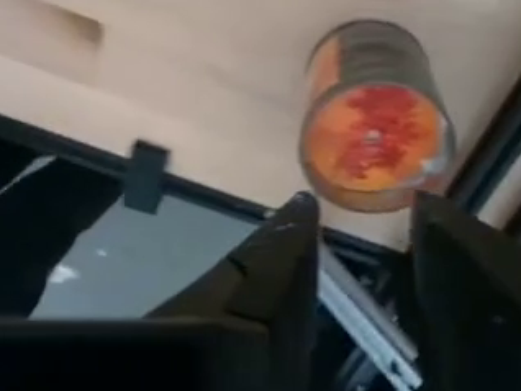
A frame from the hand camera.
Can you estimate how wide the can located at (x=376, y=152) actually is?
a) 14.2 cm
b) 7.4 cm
b) 7.4 cm
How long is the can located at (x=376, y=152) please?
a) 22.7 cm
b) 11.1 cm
b) 11.1 cm
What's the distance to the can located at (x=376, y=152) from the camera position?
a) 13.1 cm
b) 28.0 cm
b) 28.0 cm
